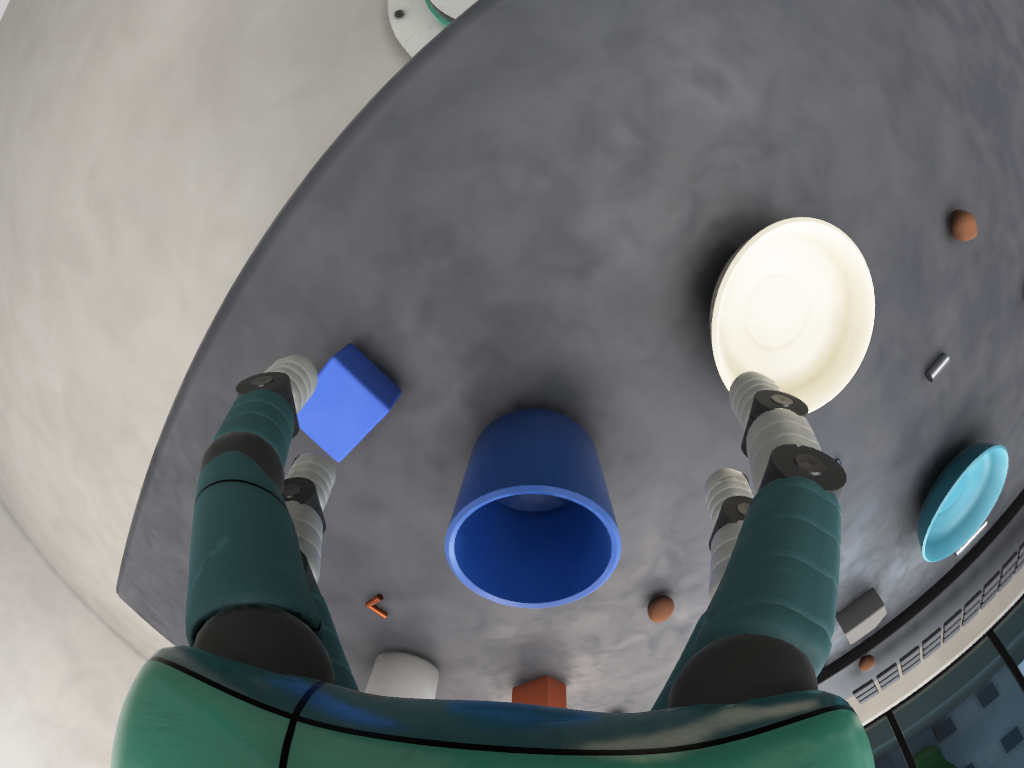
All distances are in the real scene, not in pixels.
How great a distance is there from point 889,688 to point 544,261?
3.546 meters

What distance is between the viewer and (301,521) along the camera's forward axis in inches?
4.25

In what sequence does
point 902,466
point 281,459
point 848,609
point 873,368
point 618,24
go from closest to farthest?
point 281,459
point 618,24
point 873,368
point 902,466
point 848,609

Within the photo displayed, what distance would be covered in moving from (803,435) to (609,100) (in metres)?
0.169

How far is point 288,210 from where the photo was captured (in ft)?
0.641

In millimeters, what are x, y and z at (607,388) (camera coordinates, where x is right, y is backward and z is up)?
(50, -224, -2)

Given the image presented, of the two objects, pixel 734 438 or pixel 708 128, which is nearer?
pixel 708 128

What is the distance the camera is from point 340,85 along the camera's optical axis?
76.6cm

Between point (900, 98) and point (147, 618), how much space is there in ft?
3.116

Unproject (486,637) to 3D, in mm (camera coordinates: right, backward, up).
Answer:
(-21, -314, -210)

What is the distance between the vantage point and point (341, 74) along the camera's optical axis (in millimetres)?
754

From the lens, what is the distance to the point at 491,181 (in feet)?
0.612

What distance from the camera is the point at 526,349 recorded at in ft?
0.715

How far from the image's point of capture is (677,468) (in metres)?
0.241

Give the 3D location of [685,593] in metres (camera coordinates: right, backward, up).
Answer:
(0.133, -0.285, -0.161)

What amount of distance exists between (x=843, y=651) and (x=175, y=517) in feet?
2.405

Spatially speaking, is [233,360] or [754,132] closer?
[754,132]

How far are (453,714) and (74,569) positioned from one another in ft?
12.898

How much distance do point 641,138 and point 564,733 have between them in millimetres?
214

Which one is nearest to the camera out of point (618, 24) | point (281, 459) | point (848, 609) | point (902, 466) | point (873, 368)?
point (281, 459)

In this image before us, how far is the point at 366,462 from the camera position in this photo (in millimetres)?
250

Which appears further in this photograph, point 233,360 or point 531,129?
point 233,360

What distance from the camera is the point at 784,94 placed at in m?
0.155
